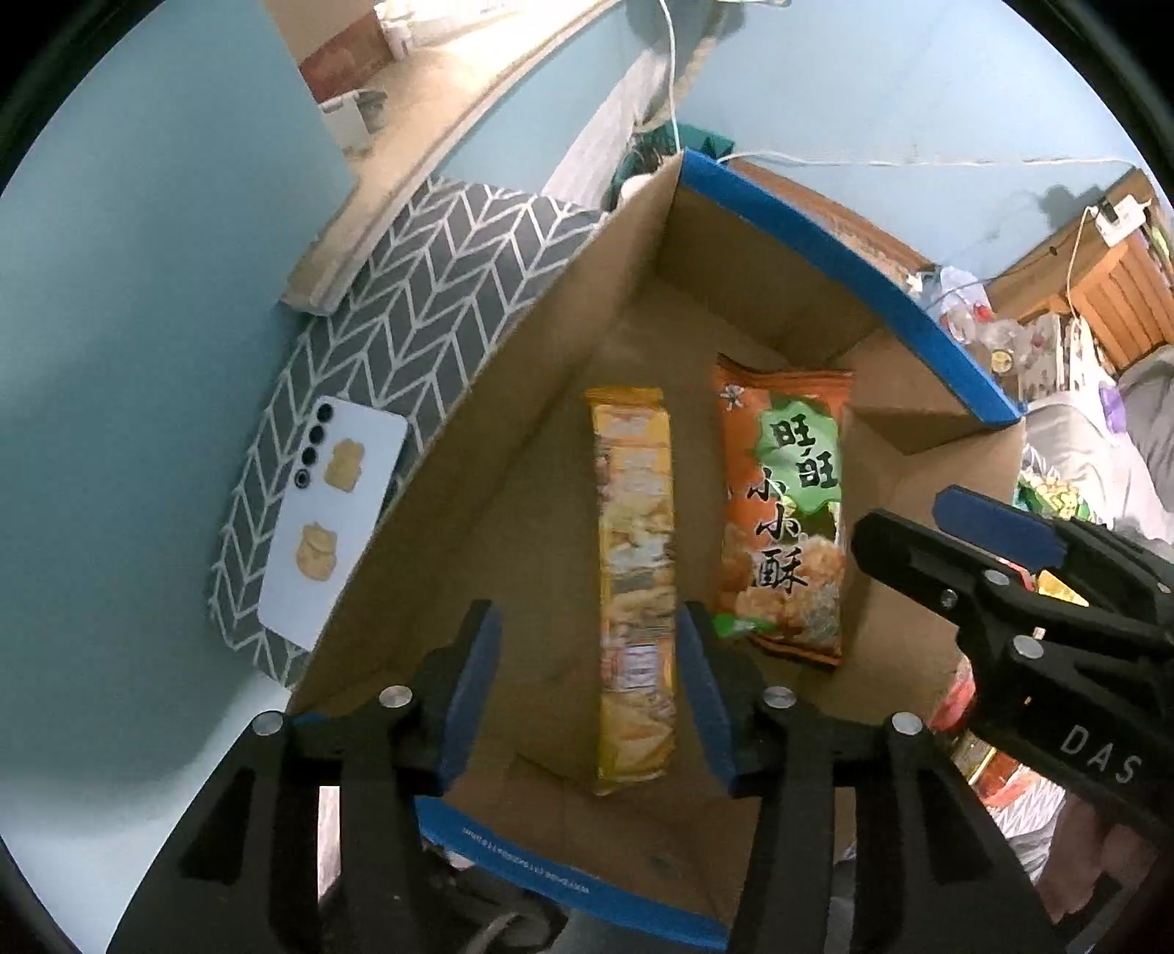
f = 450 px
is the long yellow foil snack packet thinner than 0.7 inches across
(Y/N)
N

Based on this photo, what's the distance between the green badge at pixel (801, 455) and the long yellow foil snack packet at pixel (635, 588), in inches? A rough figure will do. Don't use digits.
four inches

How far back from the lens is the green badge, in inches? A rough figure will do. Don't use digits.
eight inches

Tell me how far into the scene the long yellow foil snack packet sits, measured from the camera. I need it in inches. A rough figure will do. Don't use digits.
eight inches

